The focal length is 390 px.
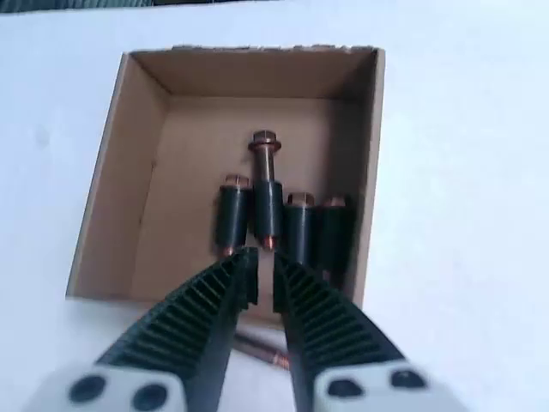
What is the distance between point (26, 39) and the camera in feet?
1.053

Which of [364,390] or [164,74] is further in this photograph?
[164,74]

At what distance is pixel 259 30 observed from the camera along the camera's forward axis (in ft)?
0.903

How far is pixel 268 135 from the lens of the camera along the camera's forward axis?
235 millimetres

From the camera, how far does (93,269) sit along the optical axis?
0.219 metres

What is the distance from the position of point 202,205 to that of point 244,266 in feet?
0.429

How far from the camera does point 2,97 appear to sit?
1.018ft

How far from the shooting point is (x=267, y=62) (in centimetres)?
22.5

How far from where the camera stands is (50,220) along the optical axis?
273 millimetres

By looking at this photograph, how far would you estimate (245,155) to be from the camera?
9.99 inches

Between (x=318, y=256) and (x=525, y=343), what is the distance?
0.115m

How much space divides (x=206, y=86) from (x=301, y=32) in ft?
0.249

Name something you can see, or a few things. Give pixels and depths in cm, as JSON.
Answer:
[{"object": "cardboard box", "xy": [121, 172], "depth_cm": 23.6}, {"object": "loose bolt", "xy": [258, 348], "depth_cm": 22.0}]

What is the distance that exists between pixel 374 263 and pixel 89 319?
0.602 feet

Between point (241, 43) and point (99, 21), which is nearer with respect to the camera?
point (241, 43)

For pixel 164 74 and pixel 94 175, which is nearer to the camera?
pixel 94 175

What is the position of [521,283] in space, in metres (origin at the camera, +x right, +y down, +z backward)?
(0.128, 0.041, -0.207)

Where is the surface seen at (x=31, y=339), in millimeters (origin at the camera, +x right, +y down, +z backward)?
(-165, 88, -254)
